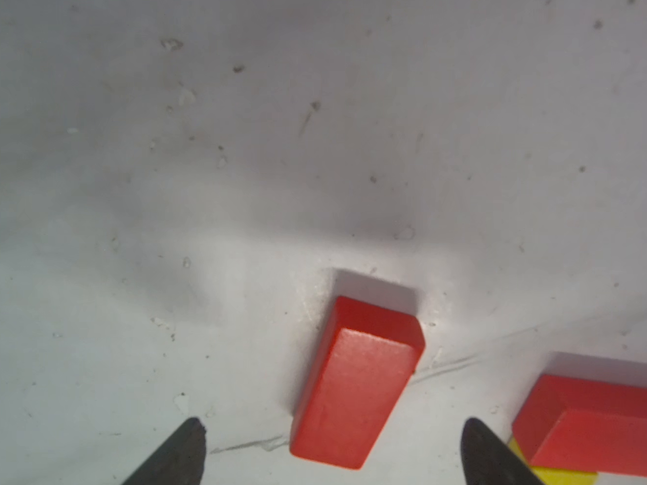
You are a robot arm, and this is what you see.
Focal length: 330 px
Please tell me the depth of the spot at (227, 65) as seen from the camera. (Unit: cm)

I'd say 8.2 cm.

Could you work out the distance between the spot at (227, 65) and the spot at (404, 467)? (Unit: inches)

It's about 6.3 in.

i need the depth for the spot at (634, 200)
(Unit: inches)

Around 3.6 in.

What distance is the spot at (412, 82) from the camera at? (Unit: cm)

It's 8.2 cm away.

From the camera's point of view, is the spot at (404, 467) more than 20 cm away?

no

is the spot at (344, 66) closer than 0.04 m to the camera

no

